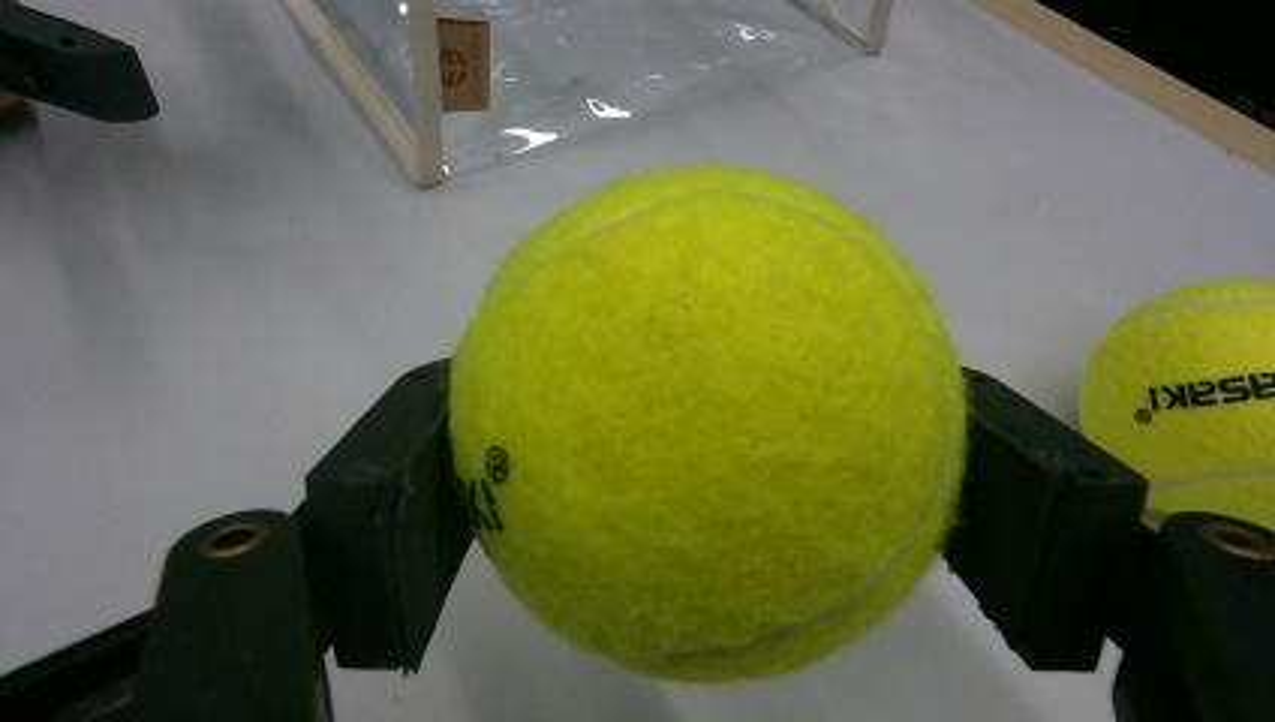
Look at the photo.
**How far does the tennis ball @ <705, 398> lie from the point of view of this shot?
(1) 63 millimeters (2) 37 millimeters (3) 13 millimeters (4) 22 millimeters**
1

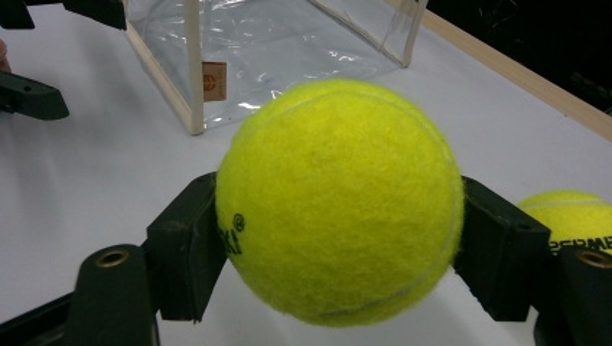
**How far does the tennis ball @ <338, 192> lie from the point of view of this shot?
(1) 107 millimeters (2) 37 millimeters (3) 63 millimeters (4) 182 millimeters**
3

